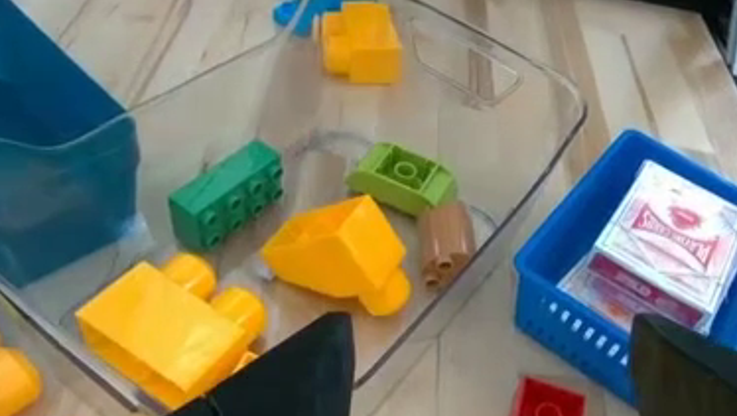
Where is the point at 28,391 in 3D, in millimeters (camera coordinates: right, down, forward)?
(-142, 78, 282)

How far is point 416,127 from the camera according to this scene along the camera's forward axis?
45.6 cm

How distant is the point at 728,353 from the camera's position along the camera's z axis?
0.082 m

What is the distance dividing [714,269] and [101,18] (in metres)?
0.455

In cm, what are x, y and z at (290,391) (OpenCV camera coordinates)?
(-0.9, 2.2, 7.6)

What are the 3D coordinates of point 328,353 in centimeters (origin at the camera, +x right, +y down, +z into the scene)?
(-0.5, 2.0, 8.8)

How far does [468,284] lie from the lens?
360 mm

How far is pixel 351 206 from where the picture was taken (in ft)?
1.053

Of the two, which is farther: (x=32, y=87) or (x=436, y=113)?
(x=436, y=113)

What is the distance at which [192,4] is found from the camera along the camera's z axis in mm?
528

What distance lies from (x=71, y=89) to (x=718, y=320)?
366mm

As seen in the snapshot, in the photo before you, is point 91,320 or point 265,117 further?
point 265,117

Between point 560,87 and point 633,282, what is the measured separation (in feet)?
0.795

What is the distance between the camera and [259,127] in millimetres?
440

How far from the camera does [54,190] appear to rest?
30.8 centimetres

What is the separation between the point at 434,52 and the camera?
0.523 m

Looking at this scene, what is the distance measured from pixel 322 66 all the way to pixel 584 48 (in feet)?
0.783

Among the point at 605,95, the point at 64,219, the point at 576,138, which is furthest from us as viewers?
the point at 605,95

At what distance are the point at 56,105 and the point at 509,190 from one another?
0.278m

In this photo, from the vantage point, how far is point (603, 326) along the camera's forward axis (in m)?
0.292

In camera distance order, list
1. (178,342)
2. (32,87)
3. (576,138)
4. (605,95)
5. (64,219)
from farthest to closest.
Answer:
(605,95), (576,138), (32,87), (64,219), (178,342)

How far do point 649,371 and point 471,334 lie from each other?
253 millimetres

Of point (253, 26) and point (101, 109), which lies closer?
point (101, 109)
